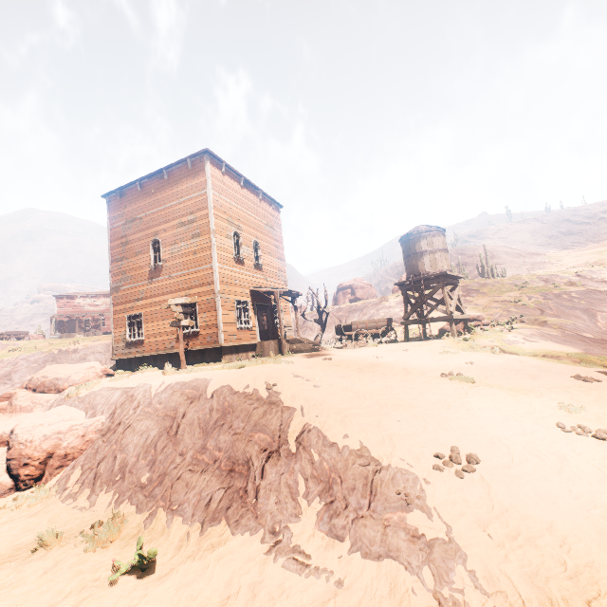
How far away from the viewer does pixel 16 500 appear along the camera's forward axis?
24.2ft

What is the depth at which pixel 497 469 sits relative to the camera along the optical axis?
470 centimetres

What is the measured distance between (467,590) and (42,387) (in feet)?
48.9

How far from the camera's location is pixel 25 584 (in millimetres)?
4465

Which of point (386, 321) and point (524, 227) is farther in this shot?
point (524, 227)

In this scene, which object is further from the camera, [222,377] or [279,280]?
[279,280]

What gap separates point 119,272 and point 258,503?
57.3 feet

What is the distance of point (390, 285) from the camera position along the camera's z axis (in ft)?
222

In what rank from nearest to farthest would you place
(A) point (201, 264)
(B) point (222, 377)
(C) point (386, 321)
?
1. (B) point (222, 377)
2. (A) point (201, 264)
3. (C) point (386, 321)

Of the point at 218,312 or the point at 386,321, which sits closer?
the point at 218,312

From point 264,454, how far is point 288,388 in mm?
1910

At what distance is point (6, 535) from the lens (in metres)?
5.88

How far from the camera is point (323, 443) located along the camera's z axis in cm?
557

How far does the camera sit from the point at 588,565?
3.09 m

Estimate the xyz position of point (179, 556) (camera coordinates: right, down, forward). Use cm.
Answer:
(-188, 385, 462)

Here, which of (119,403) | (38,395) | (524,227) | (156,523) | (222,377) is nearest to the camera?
(156,523)

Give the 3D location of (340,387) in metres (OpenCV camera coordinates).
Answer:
(1.00, 2.23, 8.06)

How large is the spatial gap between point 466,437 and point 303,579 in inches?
144

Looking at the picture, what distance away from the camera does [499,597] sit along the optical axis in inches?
118

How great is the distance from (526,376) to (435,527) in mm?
8168

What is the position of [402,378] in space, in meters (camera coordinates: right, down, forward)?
(3.10, 2.36, 9.49)

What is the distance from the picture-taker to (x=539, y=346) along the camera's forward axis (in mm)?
14094

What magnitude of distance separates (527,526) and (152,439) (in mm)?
7500
